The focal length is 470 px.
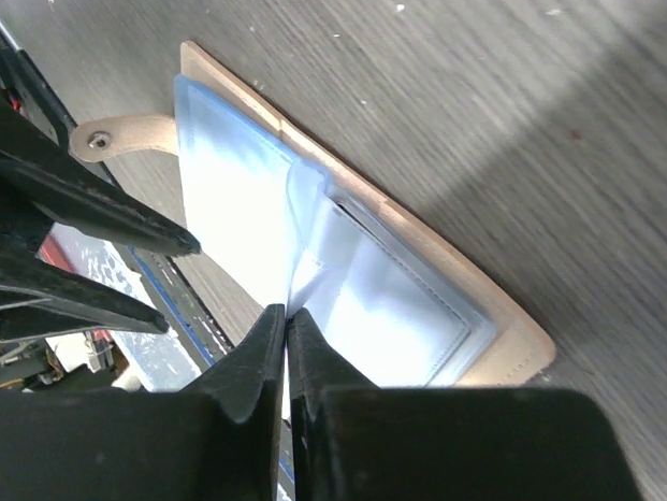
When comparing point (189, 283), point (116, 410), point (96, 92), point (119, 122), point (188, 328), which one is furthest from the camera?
point (188, 328)

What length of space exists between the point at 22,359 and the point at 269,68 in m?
1.08

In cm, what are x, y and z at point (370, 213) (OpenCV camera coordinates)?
(1.1, -1.1, 14.2)

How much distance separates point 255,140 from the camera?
16.4 cm

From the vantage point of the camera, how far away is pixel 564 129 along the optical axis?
9.1cm

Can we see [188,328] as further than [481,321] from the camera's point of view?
Yes

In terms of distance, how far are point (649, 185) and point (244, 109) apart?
0.12 metres

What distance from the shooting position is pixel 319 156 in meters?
0.14

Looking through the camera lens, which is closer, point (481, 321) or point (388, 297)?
point (481, 321)

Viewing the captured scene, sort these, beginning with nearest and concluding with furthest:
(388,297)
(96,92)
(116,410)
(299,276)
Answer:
1. (116,410)
2. (388,297)
3. (299,276)
4. (96,92)

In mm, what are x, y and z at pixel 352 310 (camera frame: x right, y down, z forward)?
(7, 22, 170)

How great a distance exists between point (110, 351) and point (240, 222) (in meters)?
0.93

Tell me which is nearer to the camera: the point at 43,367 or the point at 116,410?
the point at 116,410

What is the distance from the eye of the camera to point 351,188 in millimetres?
142

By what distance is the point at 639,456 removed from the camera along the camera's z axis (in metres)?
0.12

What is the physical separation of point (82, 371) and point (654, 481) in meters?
1.16

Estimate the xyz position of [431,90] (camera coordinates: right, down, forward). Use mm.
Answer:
(22, -36, 108)

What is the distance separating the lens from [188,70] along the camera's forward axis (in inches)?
6.93

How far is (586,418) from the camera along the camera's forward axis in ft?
0.11

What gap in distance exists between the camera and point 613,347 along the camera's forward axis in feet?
0.35

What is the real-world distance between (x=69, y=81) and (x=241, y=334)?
0.20 meters

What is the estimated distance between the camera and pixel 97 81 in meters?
0.25

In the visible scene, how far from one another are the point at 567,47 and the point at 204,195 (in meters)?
0.16
